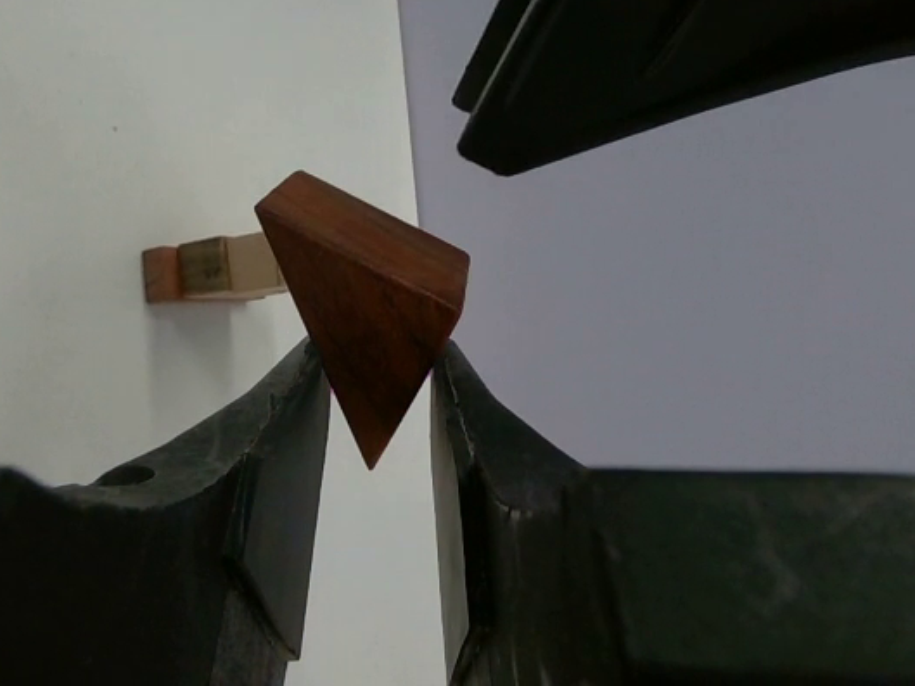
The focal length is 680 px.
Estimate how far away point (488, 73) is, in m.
0.188
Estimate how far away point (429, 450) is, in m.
0.667
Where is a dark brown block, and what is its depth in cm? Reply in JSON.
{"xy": [376, 284], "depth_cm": 12.2}
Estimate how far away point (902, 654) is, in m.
0.029
